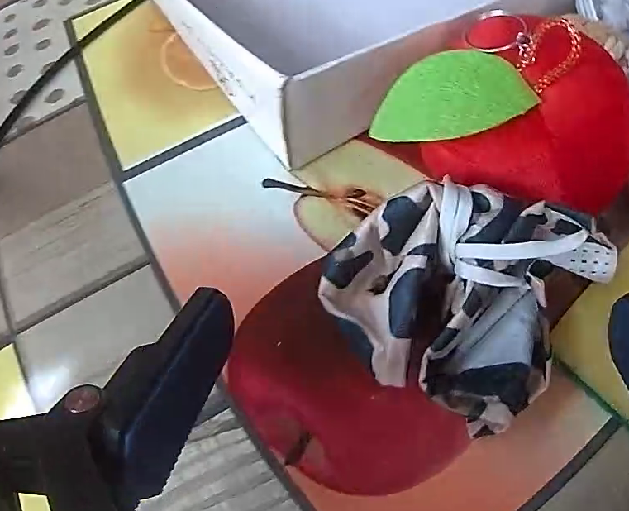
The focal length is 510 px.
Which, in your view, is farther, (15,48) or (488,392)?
(15,48)

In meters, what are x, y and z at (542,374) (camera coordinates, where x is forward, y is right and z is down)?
(0.098, 0.047, 0.027)

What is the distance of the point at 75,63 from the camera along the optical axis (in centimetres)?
18.6

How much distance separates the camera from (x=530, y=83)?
108 millimetres

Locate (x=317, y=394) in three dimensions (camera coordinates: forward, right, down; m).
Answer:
(0.118, 0.000, 0.033)

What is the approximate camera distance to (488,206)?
104 millimetres

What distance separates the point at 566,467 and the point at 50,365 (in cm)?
13.2

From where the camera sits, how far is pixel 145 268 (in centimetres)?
13.8

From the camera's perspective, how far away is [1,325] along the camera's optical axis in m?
0.128

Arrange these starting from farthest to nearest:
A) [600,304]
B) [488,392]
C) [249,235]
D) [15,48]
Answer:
[15,48], [249,235], [600,304], [488,392]

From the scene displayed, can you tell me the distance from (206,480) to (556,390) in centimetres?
8.7

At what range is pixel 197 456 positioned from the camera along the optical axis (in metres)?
0.112

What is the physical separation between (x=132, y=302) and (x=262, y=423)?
1.88 inches

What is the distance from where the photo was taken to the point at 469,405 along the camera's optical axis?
10.0 cm

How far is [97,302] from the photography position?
132mm

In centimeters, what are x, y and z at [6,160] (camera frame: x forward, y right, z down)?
(15.9, -11.4, -2.8)

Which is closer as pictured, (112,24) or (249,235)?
(249,235)

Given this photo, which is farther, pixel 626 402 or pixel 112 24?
pixel 112 24

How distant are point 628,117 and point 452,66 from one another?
4.9 cm

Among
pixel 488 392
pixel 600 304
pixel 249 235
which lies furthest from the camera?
pixel 249 235

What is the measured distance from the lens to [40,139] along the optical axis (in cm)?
16.4

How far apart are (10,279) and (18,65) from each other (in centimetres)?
11.0
